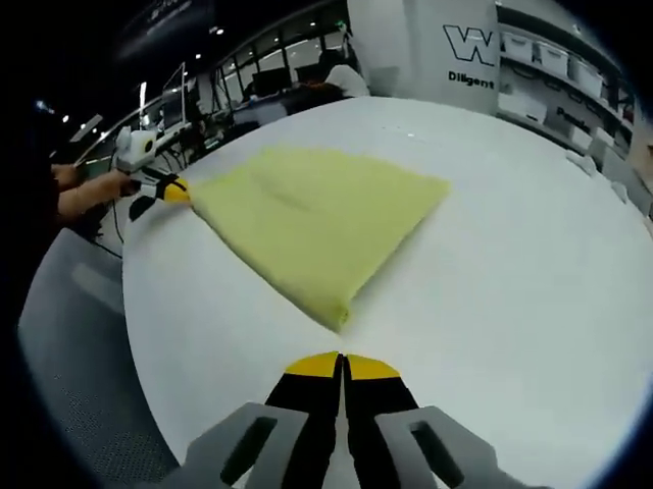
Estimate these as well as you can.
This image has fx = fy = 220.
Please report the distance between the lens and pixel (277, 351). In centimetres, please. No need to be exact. 13cm
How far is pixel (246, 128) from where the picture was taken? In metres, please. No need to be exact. 2.12m
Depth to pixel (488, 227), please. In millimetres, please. 181mm
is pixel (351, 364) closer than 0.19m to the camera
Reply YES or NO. YES
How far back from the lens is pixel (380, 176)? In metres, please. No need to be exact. 0.26m
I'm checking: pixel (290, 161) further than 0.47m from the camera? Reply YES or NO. NO
